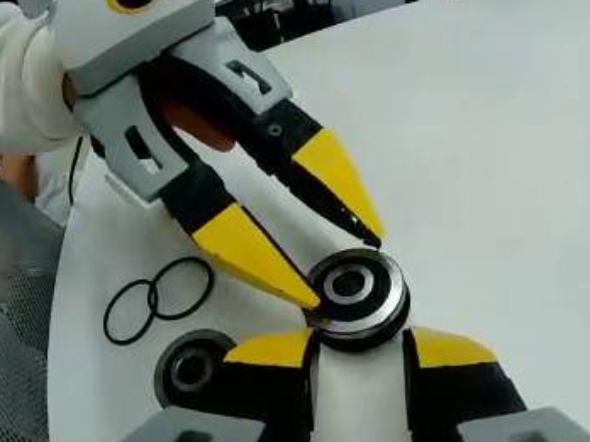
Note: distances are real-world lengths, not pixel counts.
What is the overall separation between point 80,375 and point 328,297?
14.7cm

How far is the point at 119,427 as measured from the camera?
0.131 meters

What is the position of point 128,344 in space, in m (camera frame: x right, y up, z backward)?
(-0.089, -0.068, -0.169)

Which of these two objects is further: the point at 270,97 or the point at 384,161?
the point at 384,161

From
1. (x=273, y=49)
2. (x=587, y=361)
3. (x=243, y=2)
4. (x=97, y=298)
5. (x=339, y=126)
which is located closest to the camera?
(x=587, y=361)

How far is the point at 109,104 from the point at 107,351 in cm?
12.6

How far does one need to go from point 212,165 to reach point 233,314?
15.5cm

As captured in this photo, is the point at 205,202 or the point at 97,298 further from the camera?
the point at 97,298

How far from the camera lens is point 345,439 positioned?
10.8 cm

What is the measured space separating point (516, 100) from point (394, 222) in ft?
0.508

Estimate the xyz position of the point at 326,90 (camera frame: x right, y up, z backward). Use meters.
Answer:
(0.029, 0.128, -0.335)

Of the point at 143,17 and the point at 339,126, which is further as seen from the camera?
the point at 339,126

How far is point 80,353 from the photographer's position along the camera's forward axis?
171mm

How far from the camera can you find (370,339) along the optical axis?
12.2 cm

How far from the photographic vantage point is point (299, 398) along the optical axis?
0.260ft

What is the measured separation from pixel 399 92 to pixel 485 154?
0.404 feet

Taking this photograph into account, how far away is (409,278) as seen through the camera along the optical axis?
0.491 feet

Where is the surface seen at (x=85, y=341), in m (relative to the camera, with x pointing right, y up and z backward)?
(-0.124, -0.075, -0.177)

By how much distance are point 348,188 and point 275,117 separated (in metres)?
0.041

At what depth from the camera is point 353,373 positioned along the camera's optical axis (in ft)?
0.414

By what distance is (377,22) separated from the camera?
20.15 inches

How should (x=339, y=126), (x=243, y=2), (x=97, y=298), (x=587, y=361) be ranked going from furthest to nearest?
(x=243, y=2) > (x=339, y=126) > (x=97, y=298) > (x=587, y=361)

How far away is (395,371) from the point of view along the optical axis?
4.77 inches
